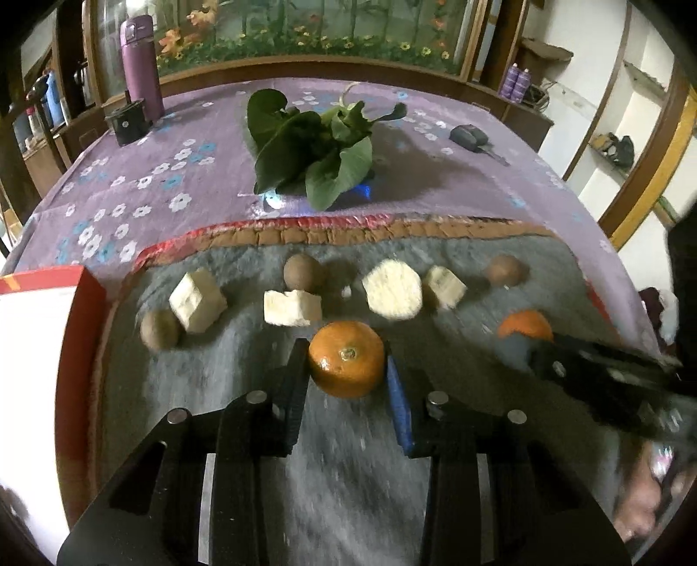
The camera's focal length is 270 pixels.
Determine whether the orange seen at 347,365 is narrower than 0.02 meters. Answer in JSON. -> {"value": false}
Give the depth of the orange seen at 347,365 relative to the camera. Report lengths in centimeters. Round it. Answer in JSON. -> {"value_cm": 10}
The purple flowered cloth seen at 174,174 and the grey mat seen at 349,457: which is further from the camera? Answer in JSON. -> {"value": "purple flowered cloth"}
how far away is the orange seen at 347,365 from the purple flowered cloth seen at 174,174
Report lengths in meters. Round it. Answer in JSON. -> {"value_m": 0.26}
